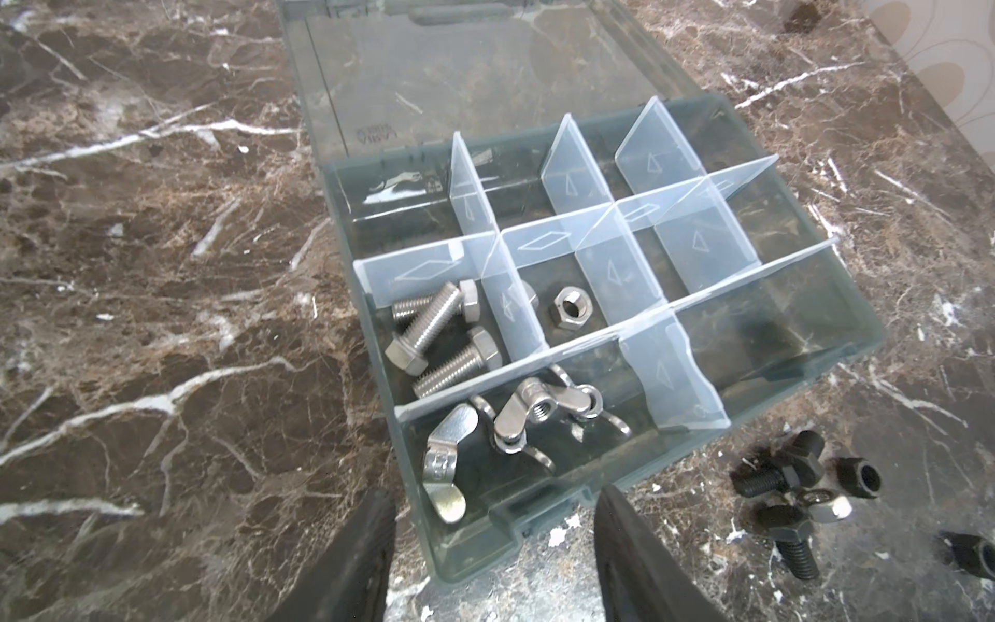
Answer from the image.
How far across, left or right, is the black bolt seen at (785, 521) from the jaws?
Options: left by 16.8 centimetres | right by 16.8 centimetres
right by 16.8 centimetres
How far across, left or right, is the black nut seen at (858, 476) from the jaws?
Options: right by 23.5 centimetres | left by 23.5 centimetres
right by 23.5 centimetres
How far across, left or right, is the silver screw seen at (406, 351) from the jaws?
Options: right by 4.5 centimetres | left by 4.5 centimetres
left by 4.5 centimetres
Along the hand's up/down axis, how far is the black bolt seen at (785, 521) from the gripper's pointing line?
Options: up by 10.4 centimetres | down by 10.4 centimetres
down by 10.4 centimetres
How far in the gripper's pointing direction does the black nut seen at (858, 476) lie beyond the fingertips?
Options: 5.6 centimetres | 15.1 centimetres | 9.2 centimetres
9.2 centimetres
